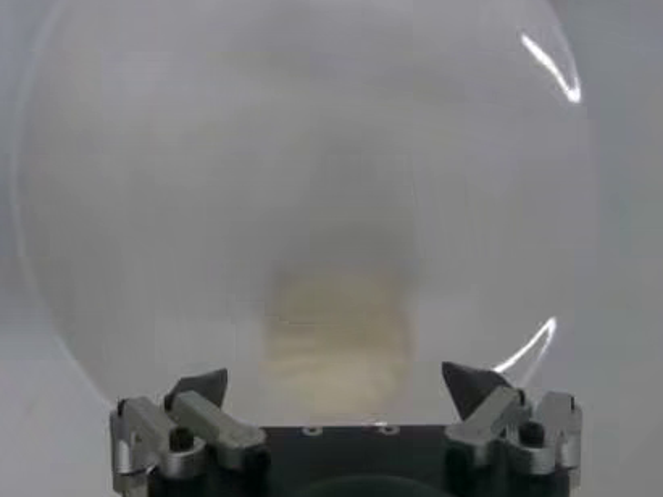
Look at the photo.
[request] What's the distance from my viewpoint to the plate located at (x=195, y=142)? In cm, please. A rough figure will do. Tell me briefly.
[reply] Around 27 cm.
[request] What's the depth to the surface at (x=65, y=378)? In cm, please. A rough figure will do. Answer in a sentence.
[reply] It's roughly 26 cm from the lens.
[request] what is distance of the surface at (x=42, y=294) to the camera
In cm, please. A rough figure will do. Answer in a sentence.
[reply] It's 24 cm away.
[request] Depth-wise, which is further back, the bun located at (x=339, y=323) or the surface at (x=608, y=121)? Answer in a sentence.
[reply] It would be the surface at (x=608, y=121).
[request] camera to the surface at (x=347, y=108) distance pls
In cm, please. A rough figure will do. Tell me briefly.
[reply] Looks like 29 cm.
[request] Estimate the camera's range to the surface at (x=2, y=431). In cm, please. A rough figure will do. Tell me briefly.
[reply] Roughly 26 cm.
[request] So how far away from us is the surface at (x=462, y=349) in this picture? In cm, please. A rough figure will do. Answer in a sentence.
[reply] That's 32 cm.
